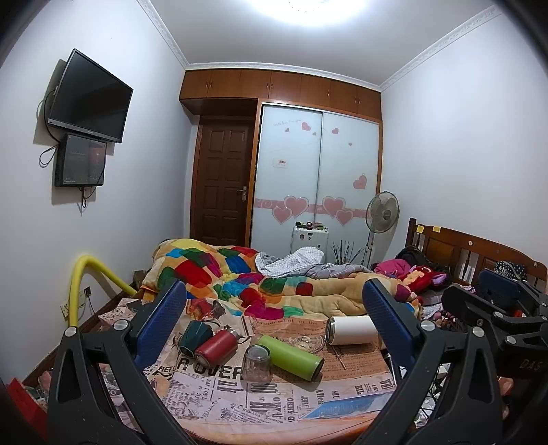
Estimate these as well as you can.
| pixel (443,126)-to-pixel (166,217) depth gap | 1.1 m. |
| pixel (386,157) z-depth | 2.2 m. |
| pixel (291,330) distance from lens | 0.7 m. |
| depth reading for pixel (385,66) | 1.6 m. |
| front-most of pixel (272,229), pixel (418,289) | Pixel (418,289). |
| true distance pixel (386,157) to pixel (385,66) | 1.1 m. |
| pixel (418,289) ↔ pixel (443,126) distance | 1.3 m. |
